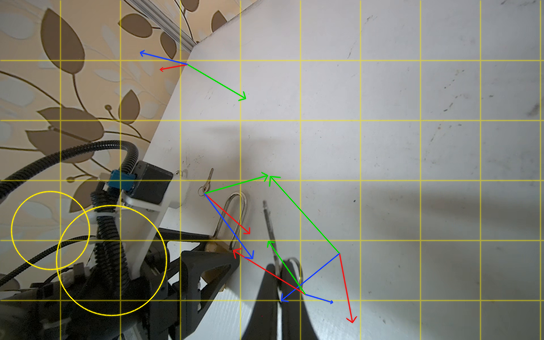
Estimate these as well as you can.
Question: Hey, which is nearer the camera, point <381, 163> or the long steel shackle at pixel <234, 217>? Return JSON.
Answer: {"result": "point <381, 163>"}

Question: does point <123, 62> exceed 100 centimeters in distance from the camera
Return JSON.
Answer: {"result": false}

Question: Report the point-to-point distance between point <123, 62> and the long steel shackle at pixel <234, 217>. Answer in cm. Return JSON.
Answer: {"result_cm": 71.1}

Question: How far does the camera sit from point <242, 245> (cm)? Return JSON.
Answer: {"result_cm": 24.5}

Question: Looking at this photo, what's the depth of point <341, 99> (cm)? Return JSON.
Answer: {"result_cm": 23.0}

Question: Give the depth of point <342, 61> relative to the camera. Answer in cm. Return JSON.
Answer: {"result_cm": 25.0}

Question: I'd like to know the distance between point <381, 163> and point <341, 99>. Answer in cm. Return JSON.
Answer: {"result_cm": 9.2}

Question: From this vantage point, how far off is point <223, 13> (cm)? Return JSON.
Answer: {"result_cm": 61.3}

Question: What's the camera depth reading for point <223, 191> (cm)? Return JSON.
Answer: {"result_cm": 30.8}

